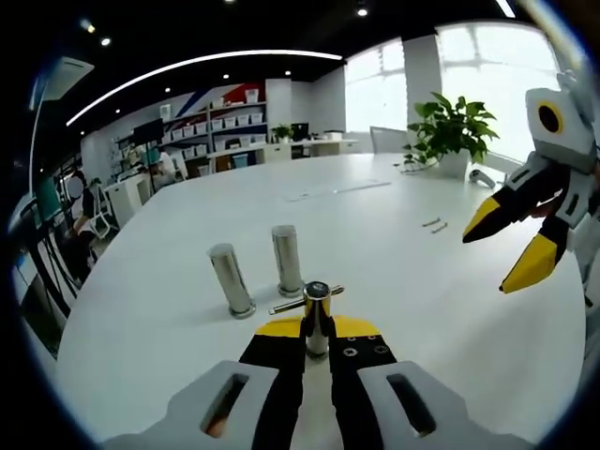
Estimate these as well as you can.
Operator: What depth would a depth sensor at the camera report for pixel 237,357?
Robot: about 5 inches
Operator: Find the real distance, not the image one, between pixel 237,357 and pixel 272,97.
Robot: about 223 inches
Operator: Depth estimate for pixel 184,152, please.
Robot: about 153 inches
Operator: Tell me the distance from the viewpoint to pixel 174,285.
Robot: about 7 inches
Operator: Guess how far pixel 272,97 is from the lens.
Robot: about 172 inches
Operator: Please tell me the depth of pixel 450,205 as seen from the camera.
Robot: about 14 inches
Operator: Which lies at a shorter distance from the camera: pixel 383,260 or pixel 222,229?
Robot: pixel 383,260
